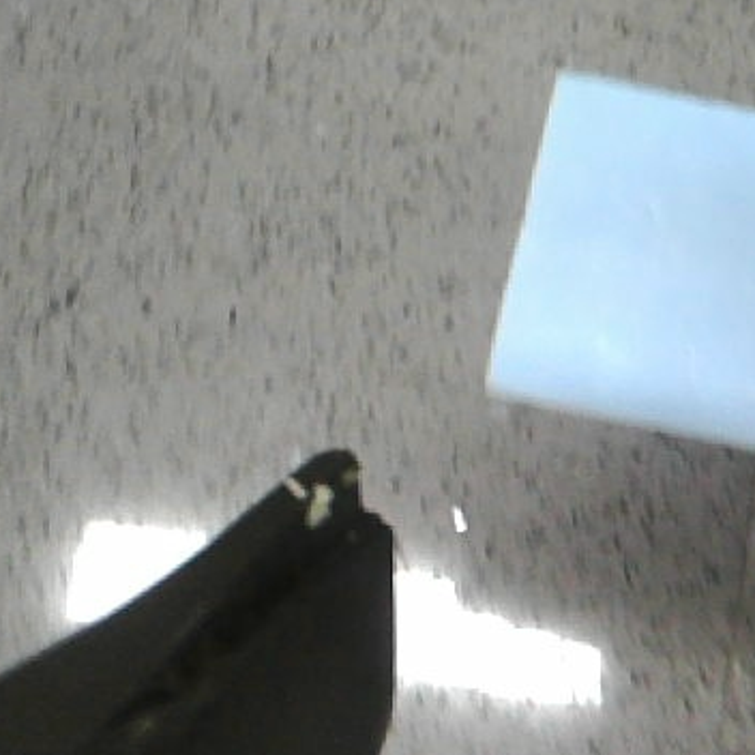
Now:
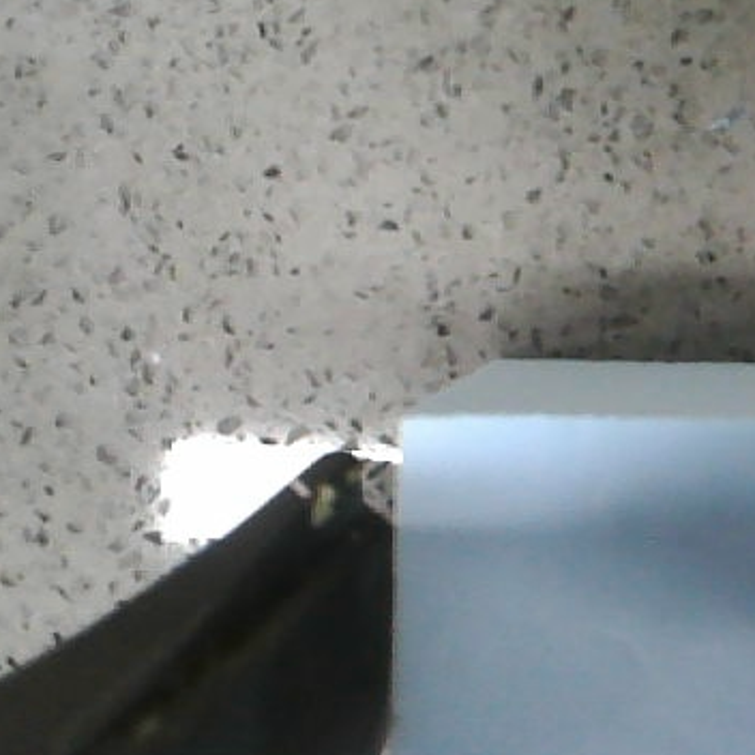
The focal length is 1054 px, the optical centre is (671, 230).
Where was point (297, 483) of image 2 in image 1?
on the gripper
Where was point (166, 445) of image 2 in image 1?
out of view
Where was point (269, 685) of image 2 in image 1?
on the gripper
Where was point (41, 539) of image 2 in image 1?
out of view
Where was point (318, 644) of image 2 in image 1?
on the gripper
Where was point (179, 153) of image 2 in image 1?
out of view
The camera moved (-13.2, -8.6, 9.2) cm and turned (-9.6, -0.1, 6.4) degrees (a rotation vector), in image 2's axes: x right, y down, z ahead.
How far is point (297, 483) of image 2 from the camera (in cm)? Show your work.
Match in image 1: it moves with the camera, so can't triangulate
Depth: about 10.5 cm
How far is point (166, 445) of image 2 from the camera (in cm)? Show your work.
Match in image 1: out of view, so can't triangulate
Depth: about 15.8 cm
